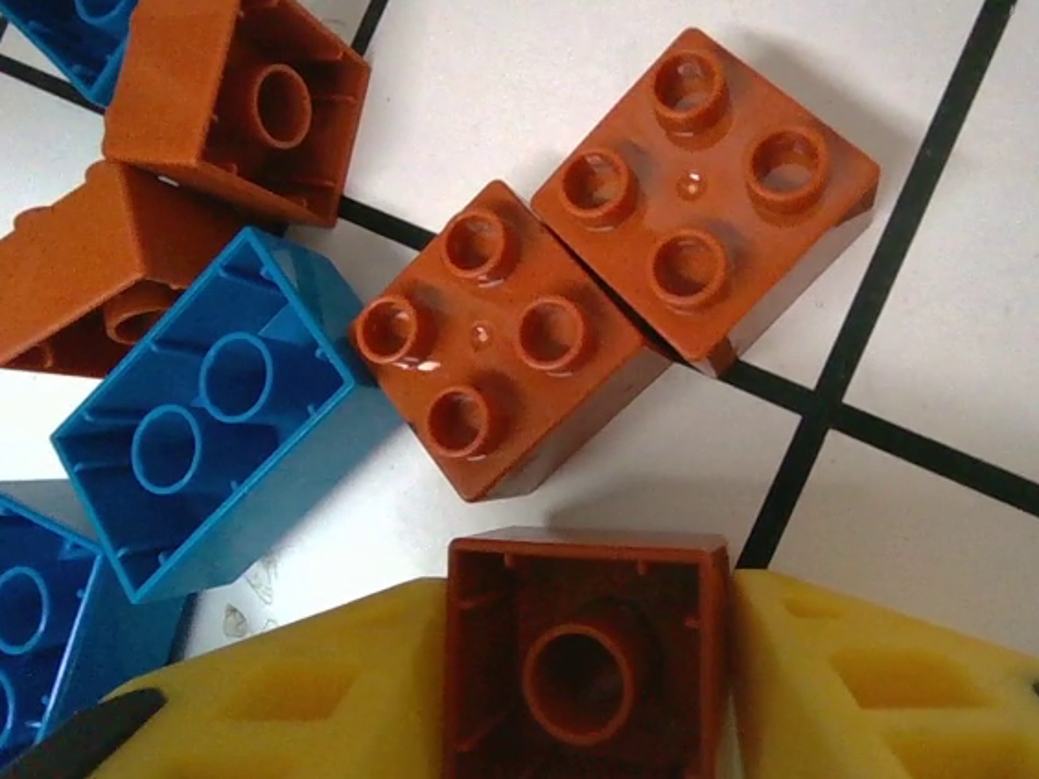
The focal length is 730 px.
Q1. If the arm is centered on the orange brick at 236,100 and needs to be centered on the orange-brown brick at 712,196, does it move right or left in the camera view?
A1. Right.

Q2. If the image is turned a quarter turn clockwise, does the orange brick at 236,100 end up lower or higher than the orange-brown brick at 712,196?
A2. Higher.

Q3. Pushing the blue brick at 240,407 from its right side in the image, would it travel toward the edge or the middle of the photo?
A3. The edge.

